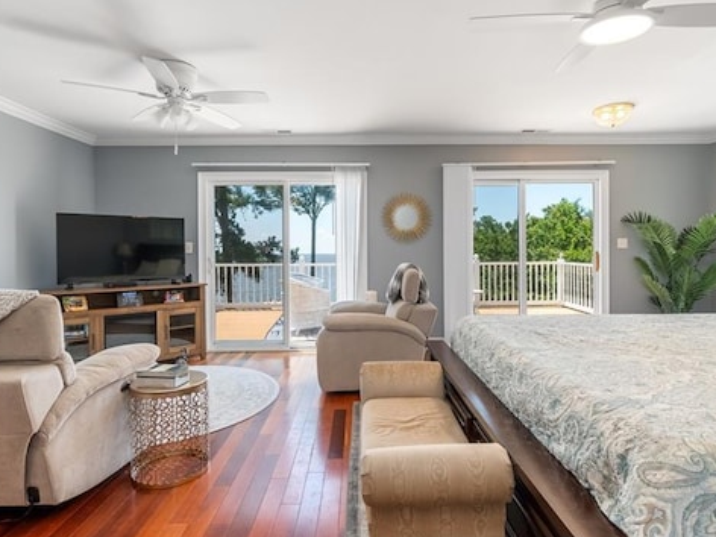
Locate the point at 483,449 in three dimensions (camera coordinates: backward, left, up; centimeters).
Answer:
(-132, -39, -56)

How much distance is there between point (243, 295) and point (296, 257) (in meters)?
0.86

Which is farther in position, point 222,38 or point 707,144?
point 707,144

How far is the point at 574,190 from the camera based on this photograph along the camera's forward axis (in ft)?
16.3

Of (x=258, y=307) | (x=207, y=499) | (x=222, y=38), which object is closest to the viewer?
(x=207, y=499)

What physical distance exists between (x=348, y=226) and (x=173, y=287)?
77.5 inches

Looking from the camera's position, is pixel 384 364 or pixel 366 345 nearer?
pixel 384 364

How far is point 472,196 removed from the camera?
4841 millimetres

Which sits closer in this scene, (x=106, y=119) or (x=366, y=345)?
(x=366, y=345)

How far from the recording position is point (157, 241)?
4544mm

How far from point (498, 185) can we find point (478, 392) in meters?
3.57

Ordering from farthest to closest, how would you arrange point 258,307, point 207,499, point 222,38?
1. point 258,307
2. point 222,38
3. point 207,499

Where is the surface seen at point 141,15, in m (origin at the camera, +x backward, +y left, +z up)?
(-2.29, 1.17, 1.37)

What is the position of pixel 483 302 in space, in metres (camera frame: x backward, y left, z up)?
(-5.93, -1.76, -0.47)

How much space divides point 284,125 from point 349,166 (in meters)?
0.84

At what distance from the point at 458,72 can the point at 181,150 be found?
337 cm

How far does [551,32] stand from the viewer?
2459mm

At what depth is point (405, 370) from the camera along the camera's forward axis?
232 cm

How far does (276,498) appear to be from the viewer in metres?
2.09

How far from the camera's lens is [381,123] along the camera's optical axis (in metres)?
4.34

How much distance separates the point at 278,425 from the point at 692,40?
366cm

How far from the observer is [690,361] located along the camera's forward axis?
1616 millimetres

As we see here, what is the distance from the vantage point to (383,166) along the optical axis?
4.89 meters
